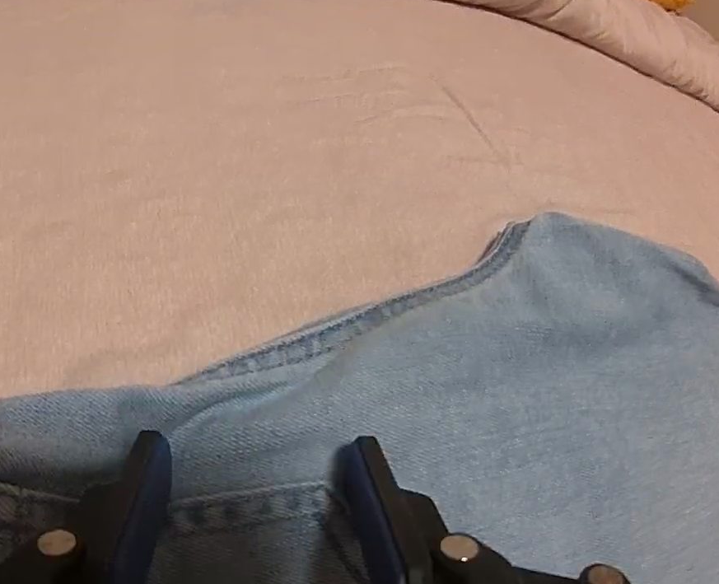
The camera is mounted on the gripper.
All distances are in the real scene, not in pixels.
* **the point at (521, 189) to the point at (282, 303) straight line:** 14.0 centimetres
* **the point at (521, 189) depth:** 23.1 centimetres
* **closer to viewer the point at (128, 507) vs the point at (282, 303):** the point at (128, 507)
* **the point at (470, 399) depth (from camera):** 14.2 centimetres
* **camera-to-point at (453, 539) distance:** 8.0 centimetres
